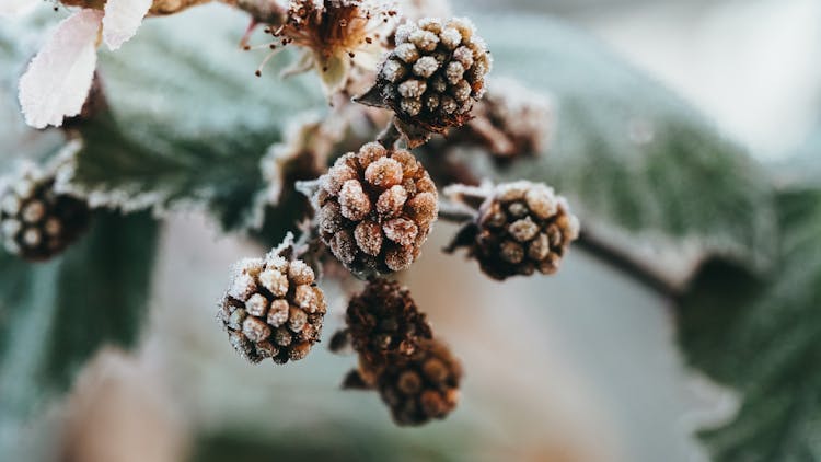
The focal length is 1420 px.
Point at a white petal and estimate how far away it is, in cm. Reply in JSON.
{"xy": [61, 71], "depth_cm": 13.9}
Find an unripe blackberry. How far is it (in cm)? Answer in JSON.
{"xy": [376, 209], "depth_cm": 13.1}
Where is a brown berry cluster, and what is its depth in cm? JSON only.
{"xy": [401, 355], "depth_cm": 14.5}
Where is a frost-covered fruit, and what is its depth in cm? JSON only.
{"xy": [520, 231], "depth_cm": 14.5}
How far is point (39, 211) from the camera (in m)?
0.165
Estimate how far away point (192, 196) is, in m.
0.184
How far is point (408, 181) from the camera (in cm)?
13.2
